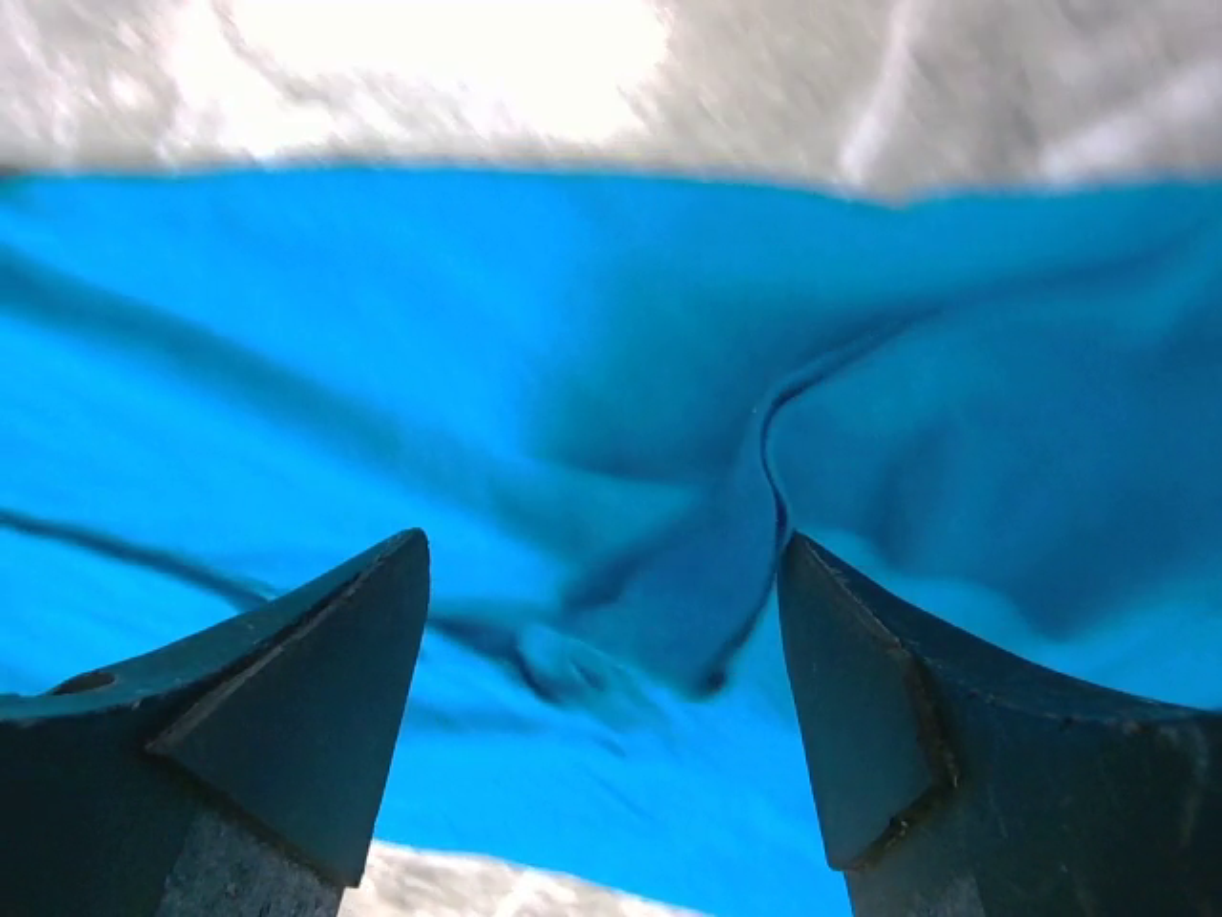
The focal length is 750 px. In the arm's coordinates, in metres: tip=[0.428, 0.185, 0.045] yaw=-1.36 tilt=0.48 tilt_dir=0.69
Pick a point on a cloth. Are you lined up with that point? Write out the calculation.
Cloth: pixel (608, 381)
Spot straight below the gripper: (628, 491)
Error right in the image ≈ -0.004 m
Error up in the image ≈ 0.028 m
Image right, in the arm's axes = (cos(yaw), sin(yaw)) = (cos(-1.36), sin(-1.36)) = (0.209, -0.978)
Image up, in the arm's axes = (-sin(yaw), cos(yaw)) = (0.978, 0.209)
Move = error right · image right + error up · image up = -0.004 · (0.209, -0.978) + 0.028 · (0.978, 0.209) = (0.027, 0.010) m
Goal = tip + move = (0.428, 0.185) + (0.027, 0.010) = (0.455, 0.195) m
Distance to move = √(0.027² + 0.010²) = 0.029 m
Lined up (within 0.02 m)? 0.029 ≥ 0.02, so no
